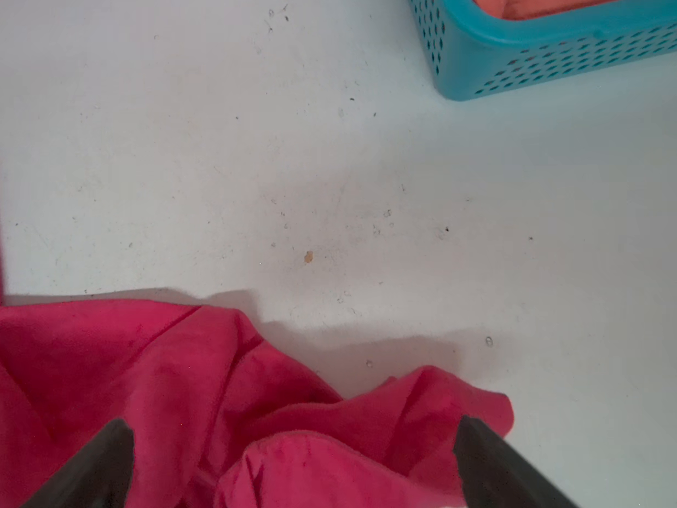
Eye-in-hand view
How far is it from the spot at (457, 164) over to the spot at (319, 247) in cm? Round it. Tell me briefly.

The distance is about 12 cm.

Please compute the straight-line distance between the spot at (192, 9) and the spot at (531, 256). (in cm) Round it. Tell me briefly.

Roughly 33 cm in a straight line.

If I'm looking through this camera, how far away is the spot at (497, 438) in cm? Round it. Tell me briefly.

Depth: 9 cm.

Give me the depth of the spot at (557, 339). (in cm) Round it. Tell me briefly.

Somewhere near 26 cm.

